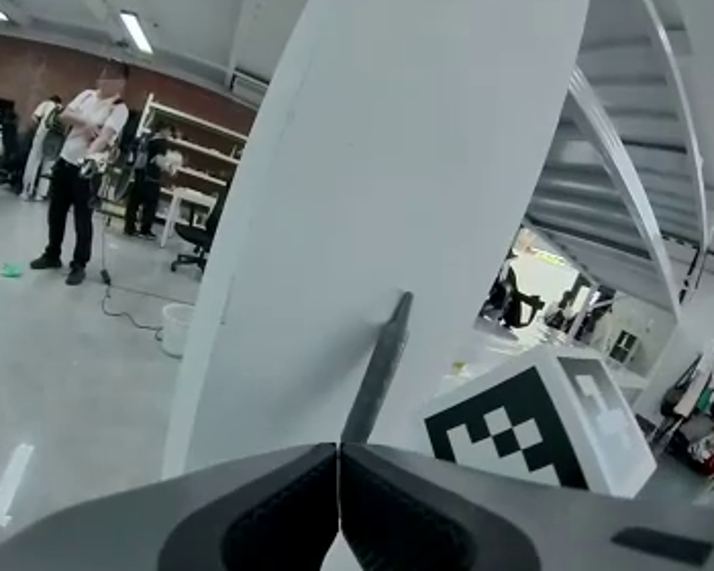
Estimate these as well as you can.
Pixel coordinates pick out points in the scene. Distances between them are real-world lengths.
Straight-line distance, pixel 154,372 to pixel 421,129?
1.86 meters
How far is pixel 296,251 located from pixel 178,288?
2.93 meters
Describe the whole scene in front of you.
A large white surface fills the middle of your view, with a grey pointed rod in front of it and a white block bearing a black-and-white square pattern to the right. On the left, people stand on a pale floor near shelves and a desk chair, with a white bucket closer by. Your dark gripper runs along the bottom edge.
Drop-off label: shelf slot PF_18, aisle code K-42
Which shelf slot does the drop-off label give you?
The label gives shelf slot PF_18.
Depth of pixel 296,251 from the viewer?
0.18 meters
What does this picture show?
It shows a workshop-like indoor space with a large white surface, a grey pointed rod and a black-and-white patterned marker block in front of your gripper, and people in the background.
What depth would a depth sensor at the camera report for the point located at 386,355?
0.21 meters
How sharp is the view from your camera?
The image is rather soft and grainy, and the background details are blurry.
